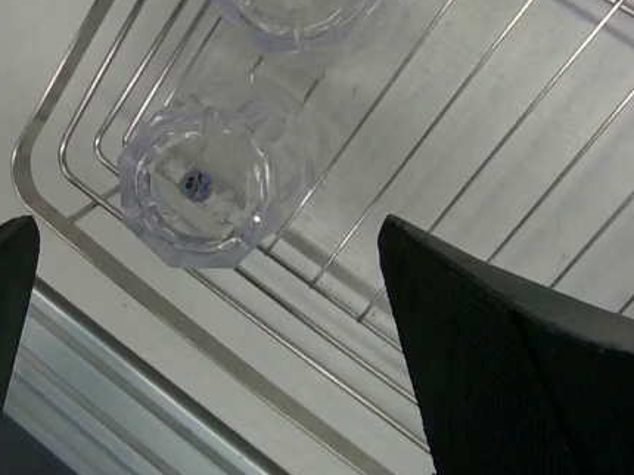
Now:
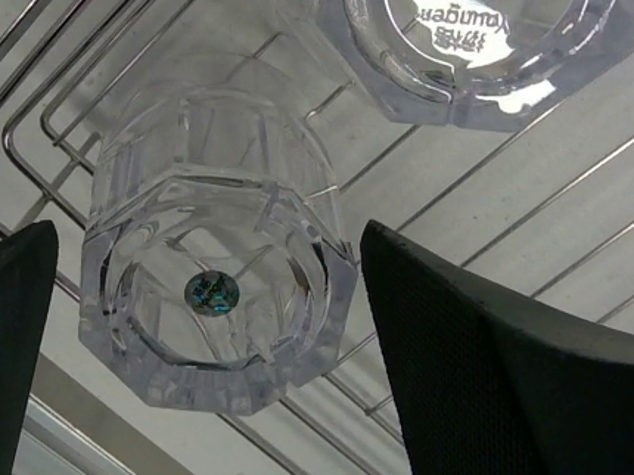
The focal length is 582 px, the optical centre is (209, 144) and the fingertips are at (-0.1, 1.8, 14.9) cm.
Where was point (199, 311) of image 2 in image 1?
[191, 198]
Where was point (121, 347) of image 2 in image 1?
[148, 226]
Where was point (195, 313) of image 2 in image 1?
[190, 200]
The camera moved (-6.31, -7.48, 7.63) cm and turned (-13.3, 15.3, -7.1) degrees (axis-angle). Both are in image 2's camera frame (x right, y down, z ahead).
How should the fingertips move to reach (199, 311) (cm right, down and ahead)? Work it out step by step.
In image 1: (191, 198)
Lens distortion: small
Without the rotation = (191, 198) rotated by (13.3, -15.3, 7.1) degrees = (31, 48)
Shift in y = 48 - 311 = -263 px
Pixels from centre = 48 - 144 = -96 px
Depth = (focal length · move down - pixels from centre · move ahead) / shift = (582 · (-7.48) - (-96) · 7.63) / (-263) = (-4353.36 - (-732.48)) / (-263) = -3620.88 / (-263) = 13.8 cm
Right of the camera = (x - centre x) · depth / focal length = (199 - 209) · 13.8 / 582 = -0.2 cm
Down from the camera = (y - centre y) · depth / focal length = (311 - 144) · 13.8 / 582 = 4.0 cm
Offset = (right, down, depth) - fingertips = (-0.2, 4.0, 13.8) - (-0.1, 1.8, 14.9) = (-0.1, 2.2, -1.1) cm
Between the fingers? yes
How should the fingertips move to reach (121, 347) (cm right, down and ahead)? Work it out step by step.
In image 1: (148, 226)
Lens distortion: small
Without the rotation = (148, 226) rotated by (13.3, -15.3, 7.1) degrees = (-19, 72)
Shift in y = 72 - 347 = -275 px
Pixels from centre = 72 - 144 = -72 px
Depth = (focal length · move down - pixels from centre · move ahead) / shift = (582 · (-7.48) - (-72) · 7.63) / (-275) = (-4353.36 - (-549.36)) / (-275) = -3804 / (-275) = 13.8 cm
Right of the camera = (x - centre x) · depth / focal length = (121 - 209) · 13.8 / 582 = -2.1 cm
Down from the camera = (y - centre y) · depth / focal length = (347 - 144) · 13.8 / 582 = 4.8 cm
Offset = (right, down, depth) - fingertips = (-2.1, 4.8, 13.8) - (-0.1, 1.8, 14.9) = (-2.0, 3.0, -1.1) cm
Between the fingers? maybe
